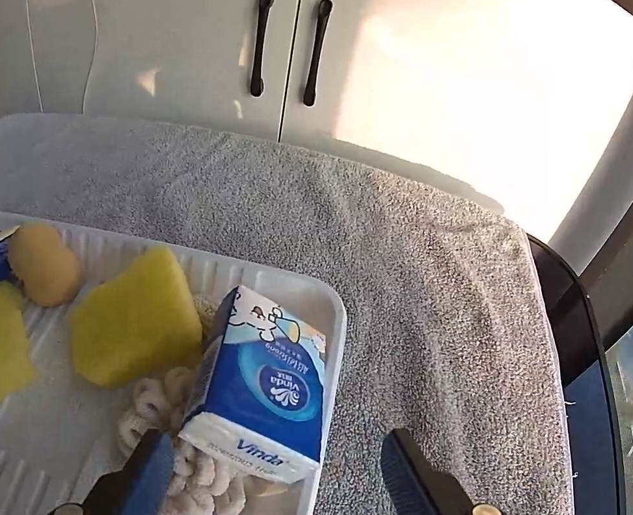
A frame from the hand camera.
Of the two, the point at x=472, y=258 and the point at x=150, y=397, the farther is the point at x=472, y=258.
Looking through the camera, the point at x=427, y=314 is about 26.5 cm away.
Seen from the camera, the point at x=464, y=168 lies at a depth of 46.6 cm.
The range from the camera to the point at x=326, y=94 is 43.9 cm.
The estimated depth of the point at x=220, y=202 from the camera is 31.1 cm.
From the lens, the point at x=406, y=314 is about 25.7 cm away.
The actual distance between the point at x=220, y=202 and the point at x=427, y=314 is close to 17.9 cm.
